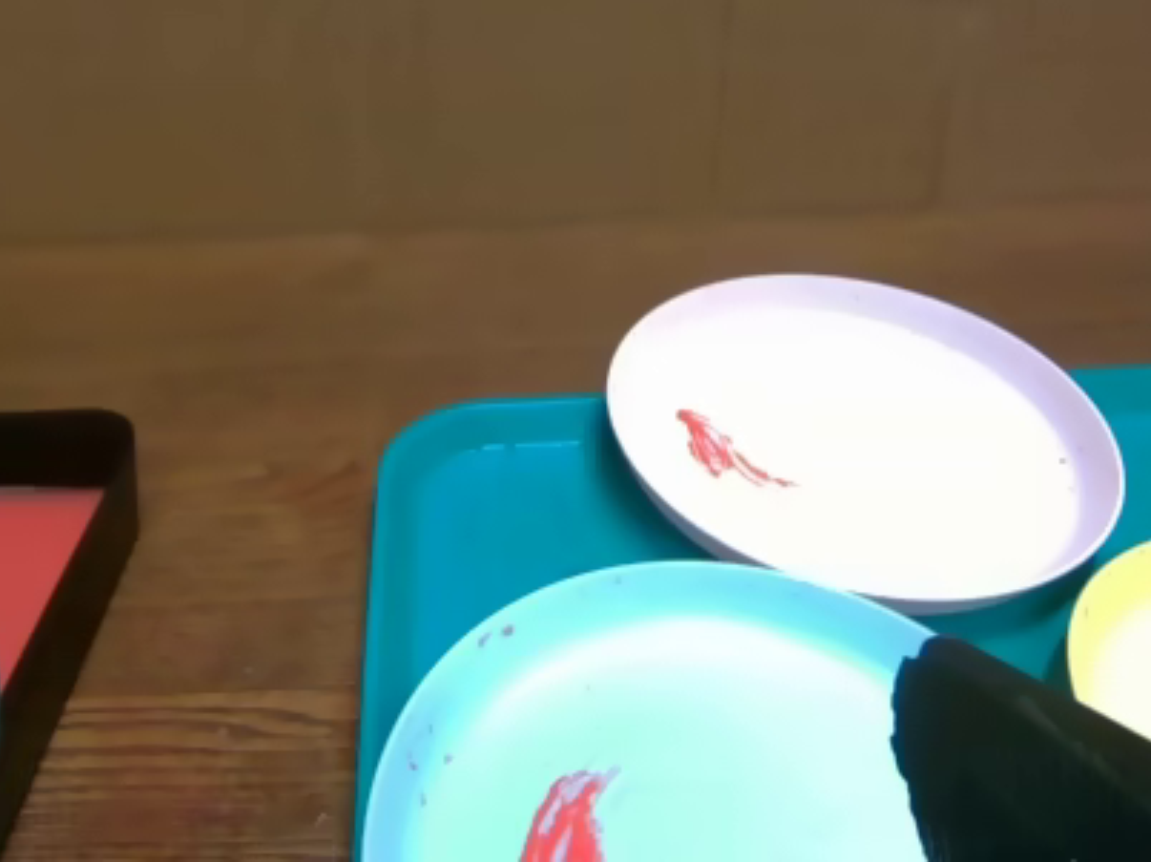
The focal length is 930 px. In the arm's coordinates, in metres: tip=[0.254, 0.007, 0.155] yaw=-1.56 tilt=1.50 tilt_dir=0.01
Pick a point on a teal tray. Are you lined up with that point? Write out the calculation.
Teal tray: at (513, 508)
Going straight down, the gripper lands: below the picture
Gap right in the picture ≈ 0.021 m
Gap up in the picture ≈ 0.220 m
Picture right, in the arm's axes = (cos(yaw), sin(yaw)) = (cos(-1.56), sin(-1.56)) = (0.011, -1.000)
Picture up, in the arm's axes = (-sin(yaw), cos(yaw)) = (1.000, 0.011)
Move = gap right × picture right + gap up × picture up = 0.021 × (0.011, -1.000) + 0.220 × (1.000, 0.011) = (0.220, -0.019) m
Target = tip + move = (0.254, 0.007) + (0.220, -0.019) = (0.474, -0.012) m
Length of the move = √(0.220² + (-0.019)²) = 0.221 m
Lined up (within 0.02 m)? 0.221 ≥ 0.02, so no
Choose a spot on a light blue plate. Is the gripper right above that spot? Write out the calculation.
Light blue plate: at (680, 680)
Going straight down, the gripper lands: below the picture
Gap right in the picture ≈ 0.067 m
Gap up in the picture ≈ 0.131 m
Picture right, in the arm's axes = (cos(yaw), sin(yaw)) = (cos(-1.56), sin(-1.56)) = (0.011, -1.000)
Picture up, in the arm's axes = (-sin(yaw), cos(yaw)) = (1.000, 0.011)
Move = gap right × picture right + gap up × picture up = 0.067 × (0.011, -1.000) + 0.131 × (1.000, 0.011) = (0.132, -0.066) m
Target = tip + move = (0.254, 0.007) + (0.132, -0.066) = (0.386, -0.059) m
Length of the move = √(0.132² + (-0.066)²) = 0.148 m
Lined up (within 0.02 m)? 0.148 ≥ 0.02, so no
